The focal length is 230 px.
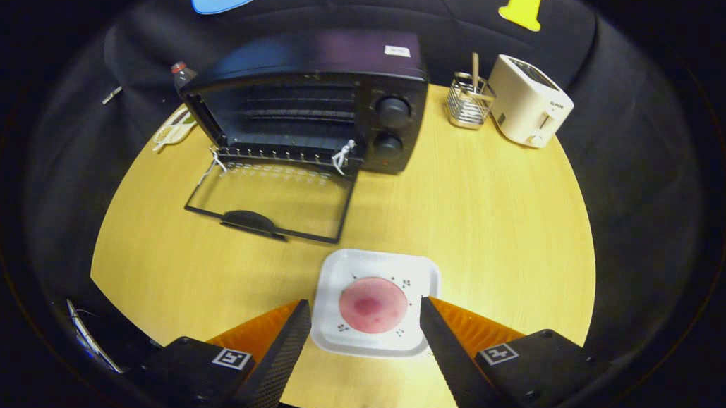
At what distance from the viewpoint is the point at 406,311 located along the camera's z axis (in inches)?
9.91

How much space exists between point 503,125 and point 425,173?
272 millimetres

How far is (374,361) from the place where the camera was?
0.21 m

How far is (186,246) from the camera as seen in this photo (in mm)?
306

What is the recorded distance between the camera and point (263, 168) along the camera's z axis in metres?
0.39

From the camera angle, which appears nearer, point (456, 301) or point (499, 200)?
point (456, 301)

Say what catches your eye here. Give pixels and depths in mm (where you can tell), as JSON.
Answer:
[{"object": "cream toaster", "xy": [529, 100], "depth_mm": 312}, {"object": "white plate", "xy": [339, 277], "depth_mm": 282}, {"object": "black toaster oven", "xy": [324, 96]}, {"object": "table", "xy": [487, 227], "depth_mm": 319}, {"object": "silver wire holder", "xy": [468, 106]}]

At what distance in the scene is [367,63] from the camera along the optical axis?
20.1 cm

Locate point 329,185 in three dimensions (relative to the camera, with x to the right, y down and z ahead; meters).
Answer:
(-0.056, -0.034, 0.370)

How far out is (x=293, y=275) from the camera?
11.25 inches

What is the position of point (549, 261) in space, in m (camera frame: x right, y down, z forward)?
(0.315, 0.112, 0.274)

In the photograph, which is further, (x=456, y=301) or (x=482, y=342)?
(x=456, y=301)

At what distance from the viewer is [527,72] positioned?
34.3 cm

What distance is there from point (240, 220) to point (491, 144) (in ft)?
1.69

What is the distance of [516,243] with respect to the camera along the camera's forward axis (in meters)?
0.30

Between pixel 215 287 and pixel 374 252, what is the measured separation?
0.831 feet

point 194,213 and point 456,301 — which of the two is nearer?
point 456,301

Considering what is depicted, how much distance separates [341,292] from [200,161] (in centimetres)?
45.8
